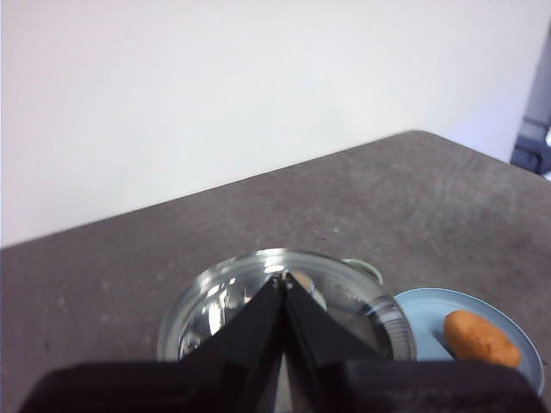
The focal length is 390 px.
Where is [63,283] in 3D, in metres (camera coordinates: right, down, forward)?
(-0.351, 0.123, 0.631)

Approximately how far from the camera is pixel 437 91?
120.4cm

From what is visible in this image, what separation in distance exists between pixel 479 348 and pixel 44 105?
73.5cm

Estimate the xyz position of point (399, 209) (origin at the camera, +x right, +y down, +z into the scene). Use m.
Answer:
(0.247, 0.005, 0.826)

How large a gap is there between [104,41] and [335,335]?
709 millimetres

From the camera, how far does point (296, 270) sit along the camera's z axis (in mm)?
475

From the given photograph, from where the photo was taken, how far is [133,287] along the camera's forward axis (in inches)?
24.59

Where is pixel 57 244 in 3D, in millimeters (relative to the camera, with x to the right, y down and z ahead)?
(-410, 69, 717)

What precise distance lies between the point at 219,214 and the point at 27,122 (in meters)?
0.367

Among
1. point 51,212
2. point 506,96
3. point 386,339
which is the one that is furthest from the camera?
point 506,96

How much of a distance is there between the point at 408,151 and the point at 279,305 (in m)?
1.045

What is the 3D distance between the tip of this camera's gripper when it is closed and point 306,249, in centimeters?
58.2

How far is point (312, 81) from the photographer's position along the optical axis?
0.925 metres

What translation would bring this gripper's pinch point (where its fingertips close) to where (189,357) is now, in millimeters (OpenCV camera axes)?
(-19, 4, -53)

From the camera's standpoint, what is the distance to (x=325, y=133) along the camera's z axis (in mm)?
1030

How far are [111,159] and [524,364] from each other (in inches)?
29.16

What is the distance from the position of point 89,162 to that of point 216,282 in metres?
0.436

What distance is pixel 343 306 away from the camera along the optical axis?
0.453 metres

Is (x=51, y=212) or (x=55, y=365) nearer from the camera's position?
(x=55, y=365)

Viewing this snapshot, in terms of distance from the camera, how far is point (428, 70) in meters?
1.134

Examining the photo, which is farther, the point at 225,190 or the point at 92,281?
the point at 225,190

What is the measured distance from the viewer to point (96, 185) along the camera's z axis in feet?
2.488

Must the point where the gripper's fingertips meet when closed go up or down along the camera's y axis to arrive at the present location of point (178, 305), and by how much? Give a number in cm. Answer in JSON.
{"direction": "down", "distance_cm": 7.7}

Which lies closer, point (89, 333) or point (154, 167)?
point (89, 333)

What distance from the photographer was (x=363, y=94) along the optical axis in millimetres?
1038

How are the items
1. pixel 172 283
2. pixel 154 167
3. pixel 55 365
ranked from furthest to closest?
pixel 154 167 > pixel 172 283 > pixel 55 365

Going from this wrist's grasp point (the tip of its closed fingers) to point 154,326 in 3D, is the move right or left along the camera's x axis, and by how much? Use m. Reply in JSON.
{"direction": "left", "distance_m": 0.181}
